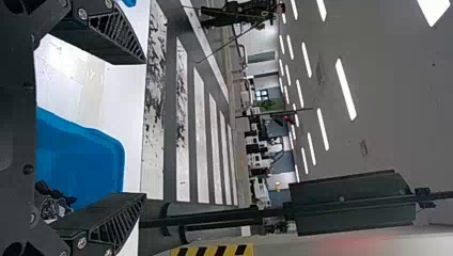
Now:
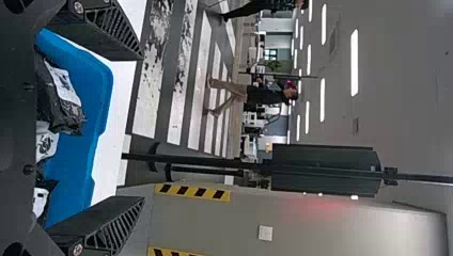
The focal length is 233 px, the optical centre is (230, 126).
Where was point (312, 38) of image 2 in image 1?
[298, 74]
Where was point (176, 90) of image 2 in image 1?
[179, 145]
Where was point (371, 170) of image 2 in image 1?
[401, 194]
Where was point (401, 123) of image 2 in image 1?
[410, 138]
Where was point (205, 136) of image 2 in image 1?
[214, 186]
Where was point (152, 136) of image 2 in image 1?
[161, 197]
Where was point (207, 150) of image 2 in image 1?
[218, 201]
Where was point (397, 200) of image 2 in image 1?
[435, 221]
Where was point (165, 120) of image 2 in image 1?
[171, 178]
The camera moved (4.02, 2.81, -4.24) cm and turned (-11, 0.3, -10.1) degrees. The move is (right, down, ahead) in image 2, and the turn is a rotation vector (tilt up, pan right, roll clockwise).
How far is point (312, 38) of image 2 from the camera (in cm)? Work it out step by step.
In image 1: (298, 74)
Lens distortion: small
Corrected for the turn = (298, 74) rotated by (11, -0.3, 10.1) degrees = (313, 38)
Shift in x = 313 − 312 = 1 px, too small to triangulate
Estimated depth ≈ 835.9 cm
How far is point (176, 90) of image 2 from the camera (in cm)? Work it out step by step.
In image 1: (179, 145)
Lens distortion: small
Corrected for the turn = (179, 145) rotated by (11, -0.3, 10.1) degrees = (179, 91)
Shift in x = 179 − 176 = 3 px, too small to triangulate
Estimated depth ≈ 286.5 cm
